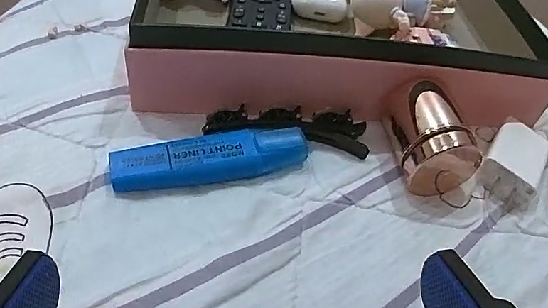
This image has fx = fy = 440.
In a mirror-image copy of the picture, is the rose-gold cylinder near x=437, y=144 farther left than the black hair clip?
yes
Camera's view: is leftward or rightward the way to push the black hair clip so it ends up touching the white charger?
rightward
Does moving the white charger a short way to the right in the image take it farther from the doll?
yes
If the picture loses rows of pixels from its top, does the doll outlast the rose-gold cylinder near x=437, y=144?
no
